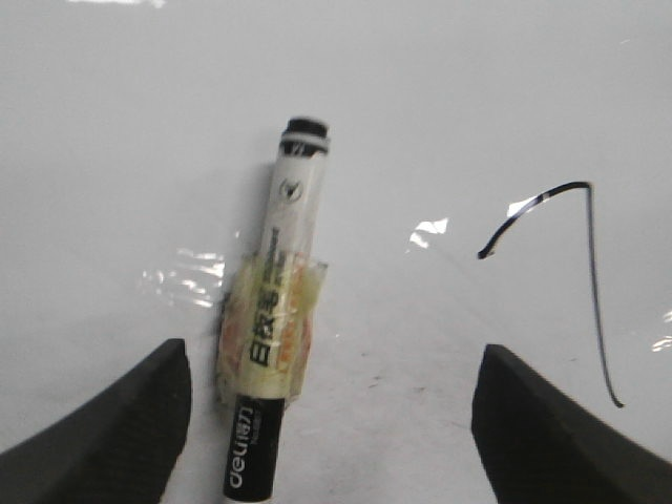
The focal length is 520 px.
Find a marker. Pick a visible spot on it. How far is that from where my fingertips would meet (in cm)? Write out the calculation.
Where the fingertips would meet: pixel (334, 378), depth ≈ 11.6 cm
Marker: pixel (271, 364), depth ≈ 15.5 cm
Forward = object depth - fingertip depth = 15.5 - 11.6 = 3.9 cm
Right of the fingertips ≈ -1.9 cm
Down from the fingertips ≈ 0.7 cm
Distance = sqrt(forward^2 + right^2 + down^2) = sqrt(3.9^2 + (-1.9)^2 + 0.7^2) = 4.4 cm
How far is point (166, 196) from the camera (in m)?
0.170
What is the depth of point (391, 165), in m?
0.201
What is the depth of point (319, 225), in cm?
19.0
